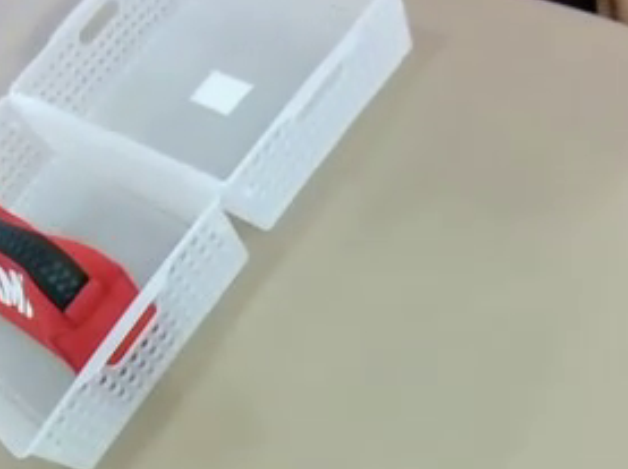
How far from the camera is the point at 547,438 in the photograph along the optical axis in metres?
0.441

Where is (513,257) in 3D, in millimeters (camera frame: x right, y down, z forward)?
(126, 12, 512)

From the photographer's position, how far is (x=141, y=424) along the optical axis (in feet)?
1.783

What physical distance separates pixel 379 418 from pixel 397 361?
0.038 metres

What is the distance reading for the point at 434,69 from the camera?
623 millimetres

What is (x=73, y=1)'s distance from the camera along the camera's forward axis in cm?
88.1

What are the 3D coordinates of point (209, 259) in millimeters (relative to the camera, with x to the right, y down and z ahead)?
(-69, 16, 548)

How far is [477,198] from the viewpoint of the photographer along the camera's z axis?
1.789 feet

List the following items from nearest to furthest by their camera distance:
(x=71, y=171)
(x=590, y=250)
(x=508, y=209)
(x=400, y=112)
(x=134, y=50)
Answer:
(x=590, y=250) < (x=508, y=209) < (x=400, y=112) < (x=71, y=171) < (x=134, y=50)

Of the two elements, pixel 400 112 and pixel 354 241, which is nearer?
pixel 354 241

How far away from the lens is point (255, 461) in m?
0.498

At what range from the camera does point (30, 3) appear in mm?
919

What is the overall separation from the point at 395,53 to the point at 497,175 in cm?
13.6

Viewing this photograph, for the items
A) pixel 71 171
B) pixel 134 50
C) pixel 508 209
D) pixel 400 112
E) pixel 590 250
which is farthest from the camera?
pixel 134 50

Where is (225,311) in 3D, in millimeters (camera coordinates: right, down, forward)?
(-61, 53, 570)

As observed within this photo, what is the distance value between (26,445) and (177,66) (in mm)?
380

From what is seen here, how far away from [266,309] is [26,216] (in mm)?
275

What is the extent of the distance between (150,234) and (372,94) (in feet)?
0.660

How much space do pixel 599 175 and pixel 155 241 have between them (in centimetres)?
32.9

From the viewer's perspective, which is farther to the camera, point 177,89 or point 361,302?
point 177,89

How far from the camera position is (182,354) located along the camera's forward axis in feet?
1.850

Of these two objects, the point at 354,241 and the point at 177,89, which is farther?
the point at 177,89

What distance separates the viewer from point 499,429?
454 mm
